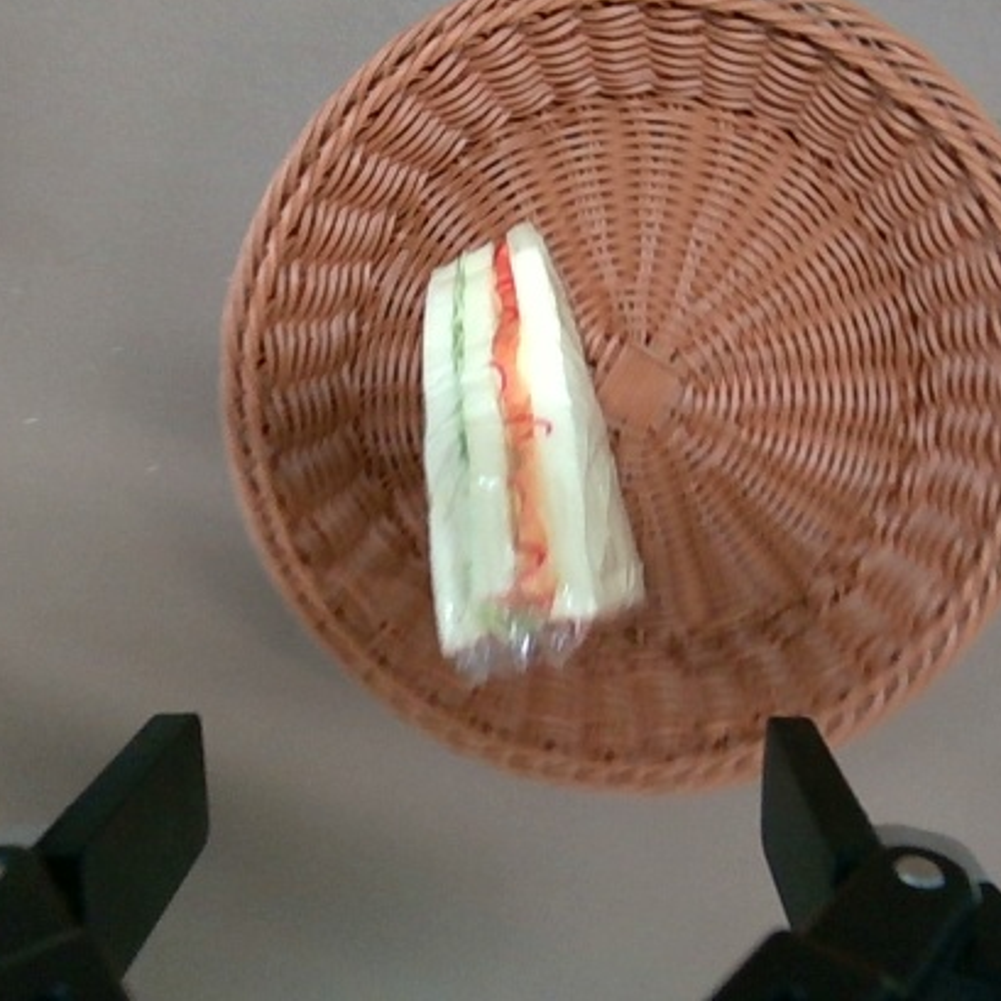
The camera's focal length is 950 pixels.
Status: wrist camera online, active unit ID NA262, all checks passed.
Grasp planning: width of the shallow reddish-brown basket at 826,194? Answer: 28.8cm
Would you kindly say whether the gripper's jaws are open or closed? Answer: They are open.
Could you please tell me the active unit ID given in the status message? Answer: NA262
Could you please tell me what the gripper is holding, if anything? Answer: Nothing; it's empty.
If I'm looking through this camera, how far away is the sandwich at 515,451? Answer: 28.8cm
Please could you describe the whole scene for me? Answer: A round, reddish-brown woven basket sits on a plain grey surface, with a sandwich in clear wrapping lying inside it. The sandwich has white bread with green and red-orange layers of filling. Two dark gripper fingers are visible at the lower corners of the view.
